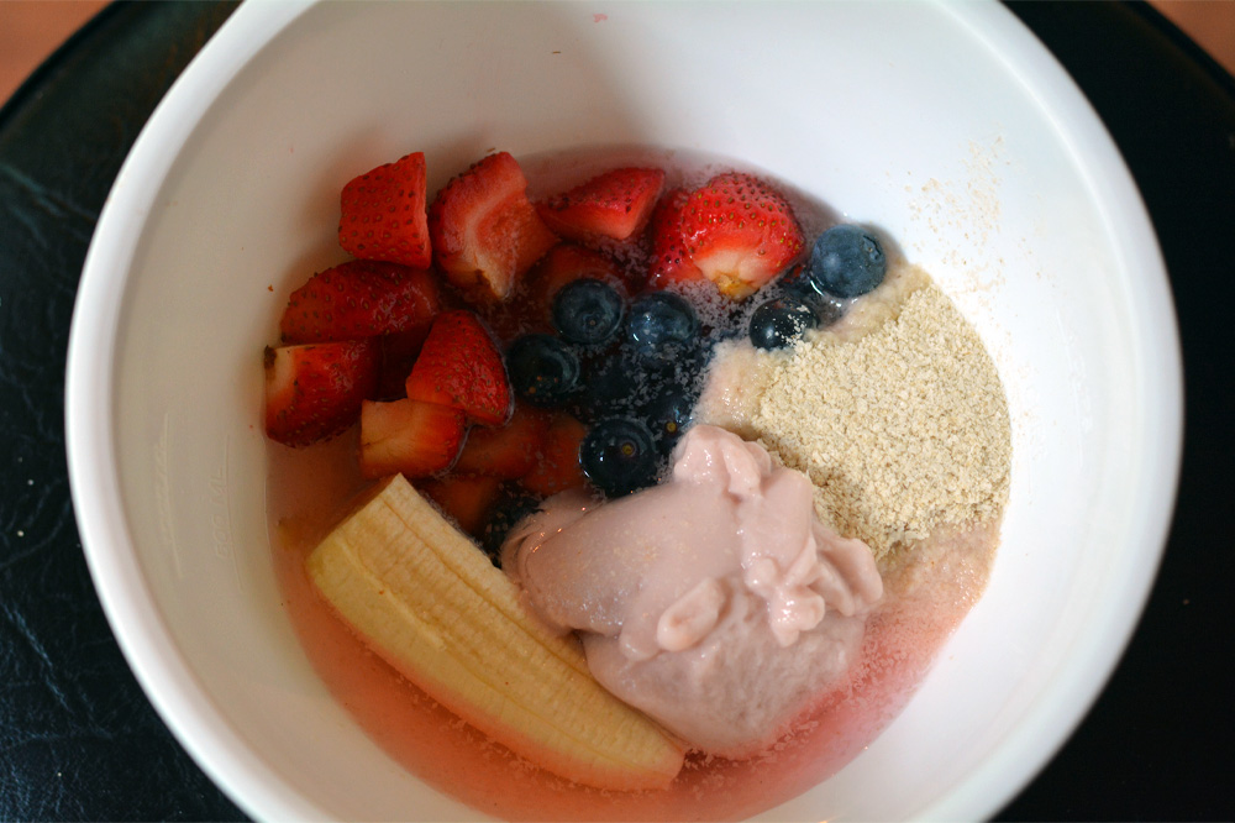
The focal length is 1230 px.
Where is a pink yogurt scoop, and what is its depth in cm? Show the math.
Pixel: (703, 592)
Edges: (514, 533), (858, 640)
Size in the image = sqrt((858 - 514)^2 + (640 - 533)^2) = 360 px
True size: about 7.0 cm
Depth = focal length * true size / size in the image = 1230 * 7.0 / 360 = 23.9 cm
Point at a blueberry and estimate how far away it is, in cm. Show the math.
Pixel: (619, 456)
Edges: (588, 433), (653, 482)
Size in the image = sqrt((653 - 588)^2 + (482 - 433)^2) = 81 px
True size: about 1.7 cm
Depth = focal length * true size / size in the image = 1230 * 1.7 / 81 = 25.8 cm
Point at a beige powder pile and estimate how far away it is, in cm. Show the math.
Pixel: (894, 425)
Edges: (761, 400), (1010, 445)
Size in the image = sqrt((1010 - 761)^2 + (445 - 400)^2) = 253 px
True size: about 5.1 cm
Depth = focal length * true size / size in the image = 1230 * 5.1 / 253 = 24.8 cm
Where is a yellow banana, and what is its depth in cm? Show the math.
Pixel: (482, 645)
Edges: (337, 527), (663, 786)
Size in the image = sqrt((663 - 337)^2 + (786 - 527)^2) = 416 px
True size: about 8.0 cm
Depth = focal length * true size / size in the image = 1230 * 8.0 / 416 = 23.7 cm
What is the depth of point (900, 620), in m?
0.247
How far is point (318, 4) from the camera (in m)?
0.207
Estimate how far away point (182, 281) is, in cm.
20.9
